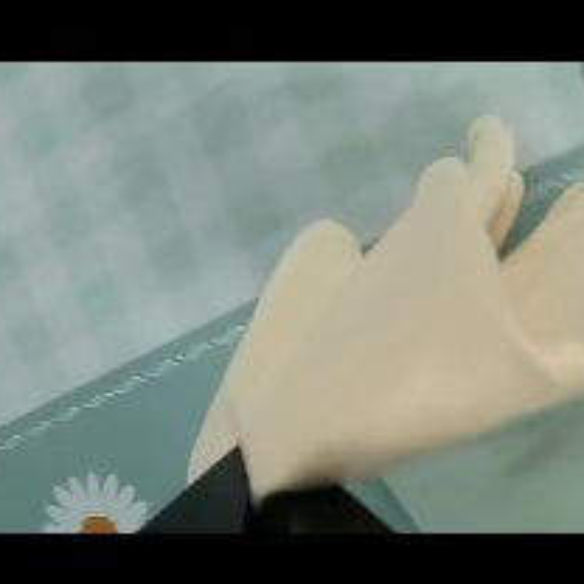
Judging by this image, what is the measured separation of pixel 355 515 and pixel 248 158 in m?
0.430

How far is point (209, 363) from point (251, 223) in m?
0.125

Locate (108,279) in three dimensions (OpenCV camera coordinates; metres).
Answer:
(-0.164, -0.011, 0.569)

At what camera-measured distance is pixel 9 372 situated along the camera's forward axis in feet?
1.976

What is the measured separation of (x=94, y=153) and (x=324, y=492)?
48.5 cm

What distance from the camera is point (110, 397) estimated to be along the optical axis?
574mm

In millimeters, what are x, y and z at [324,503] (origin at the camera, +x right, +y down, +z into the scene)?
(7, 48, 143)

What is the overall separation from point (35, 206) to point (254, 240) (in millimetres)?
216

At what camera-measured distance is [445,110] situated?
49.0cm

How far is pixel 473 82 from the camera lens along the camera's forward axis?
485 mm

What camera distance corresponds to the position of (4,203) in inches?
23.42

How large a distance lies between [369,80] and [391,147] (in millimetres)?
54

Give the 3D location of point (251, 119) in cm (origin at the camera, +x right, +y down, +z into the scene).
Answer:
(-3.3, -14.0, 53.2)

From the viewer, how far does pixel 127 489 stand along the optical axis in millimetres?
574

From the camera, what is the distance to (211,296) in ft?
1.784

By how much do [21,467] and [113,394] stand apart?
0.425 feet

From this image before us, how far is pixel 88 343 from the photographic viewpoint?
0.578 m

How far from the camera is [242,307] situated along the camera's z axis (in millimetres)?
537
